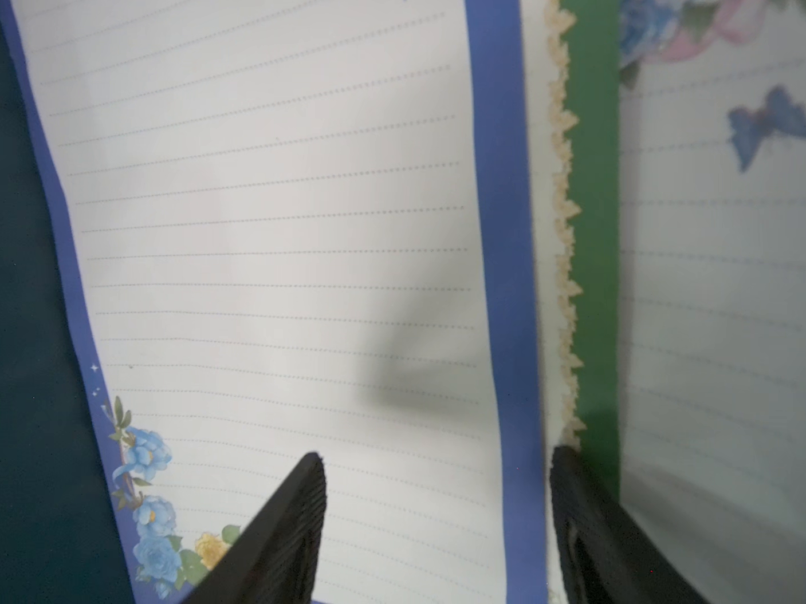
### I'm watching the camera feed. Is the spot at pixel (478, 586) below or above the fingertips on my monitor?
The spot at pixel (478, 586) appears below the fingertips in the photo.

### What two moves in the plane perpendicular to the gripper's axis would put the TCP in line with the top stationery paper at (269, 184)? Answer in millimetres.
It's 46 mm left and 57 mm up.

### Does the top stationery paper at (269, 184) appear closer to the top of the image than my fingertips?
Yes.

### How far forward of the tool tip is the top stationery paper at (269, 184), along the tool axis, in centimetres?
Looks like 3.9 cm.

